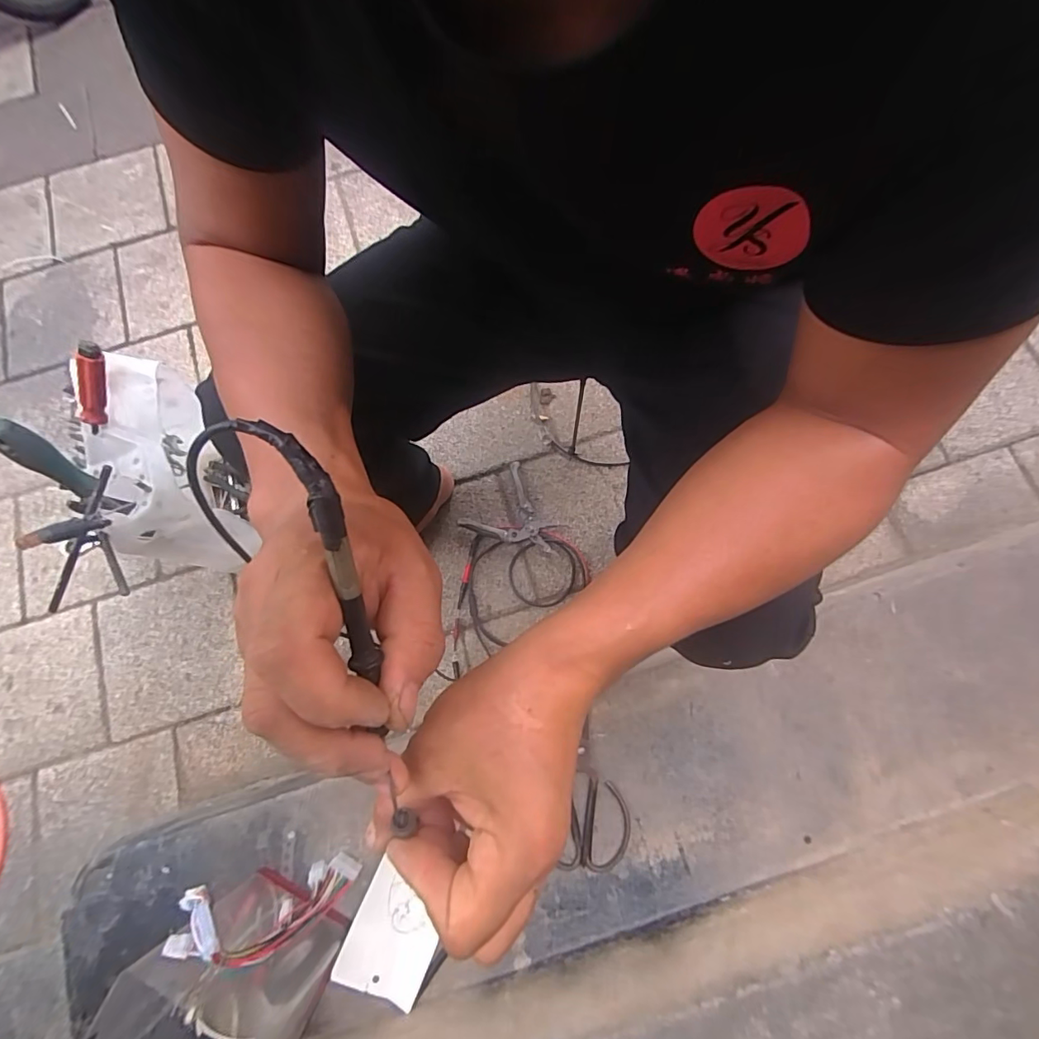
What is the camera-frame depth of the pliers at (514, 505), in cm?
87.5
